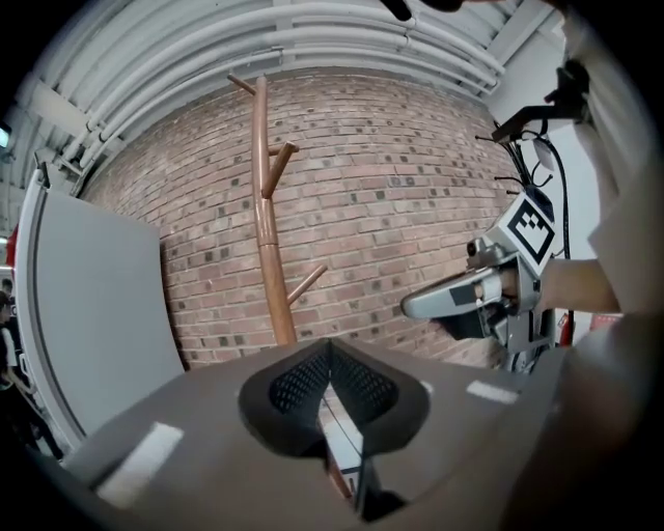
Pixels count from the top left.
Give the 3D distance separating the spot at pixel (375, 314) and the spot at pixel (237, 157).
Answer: 898 mm
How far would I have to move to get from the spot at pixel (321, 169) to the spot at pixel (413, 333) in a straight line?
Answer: 777 mm
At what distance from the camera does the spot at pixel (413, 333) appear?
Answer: 577 mm
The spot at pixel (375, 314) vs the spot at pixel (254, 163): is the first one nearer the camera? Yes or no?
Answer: No
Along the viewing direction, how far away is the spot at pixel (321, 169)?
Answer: 576 mm
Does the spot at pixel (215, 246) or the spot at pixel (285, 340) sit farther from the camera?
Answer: The spot at pixel (215, 246)
